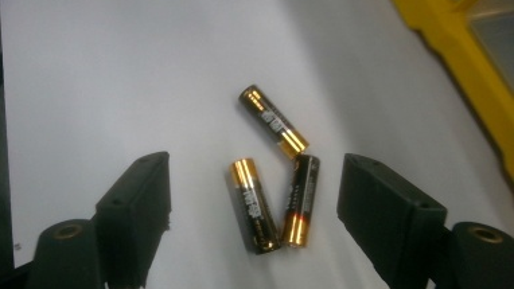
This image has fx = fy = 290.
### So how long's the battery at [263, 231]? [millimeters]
~47 millimeters

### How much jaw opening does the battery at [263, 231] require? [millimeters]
~11 millimeters

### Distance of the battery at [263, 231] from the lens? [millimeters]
~142 millimeters

